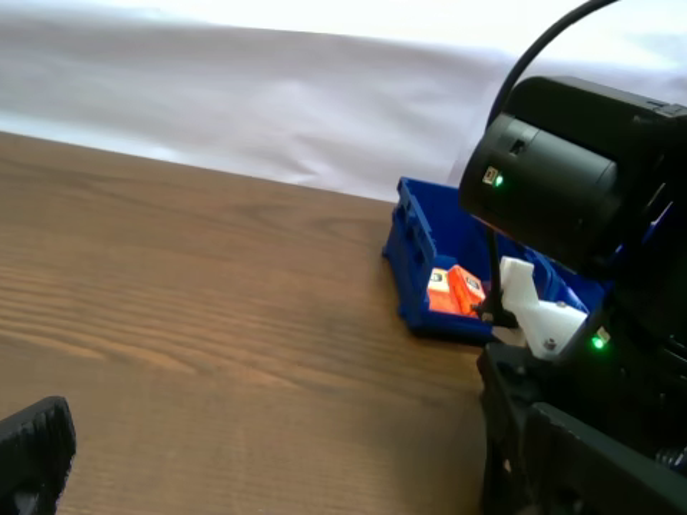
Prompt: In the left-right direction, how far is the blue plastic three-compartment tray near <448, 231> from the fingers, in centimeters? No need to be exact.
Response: Right: 15 cm

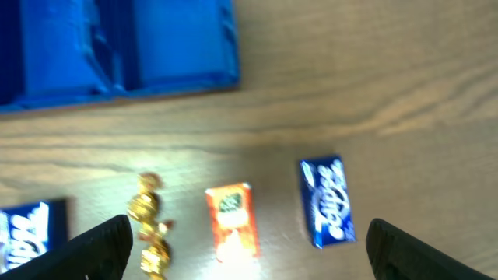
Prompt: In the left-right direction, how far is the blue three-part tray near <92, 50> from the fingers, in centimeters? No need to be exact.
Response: Left: 11 cm

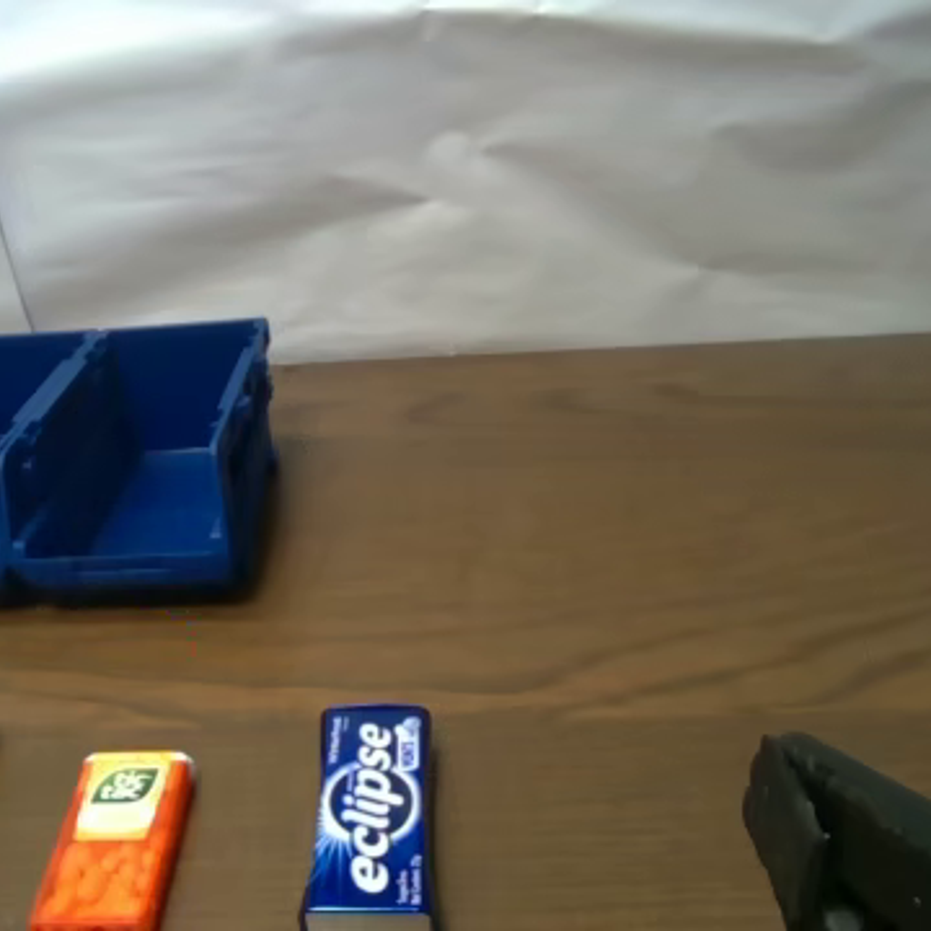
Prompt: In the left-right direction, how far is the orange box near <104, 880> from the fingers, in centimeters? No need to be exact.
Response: Left: 8 cm

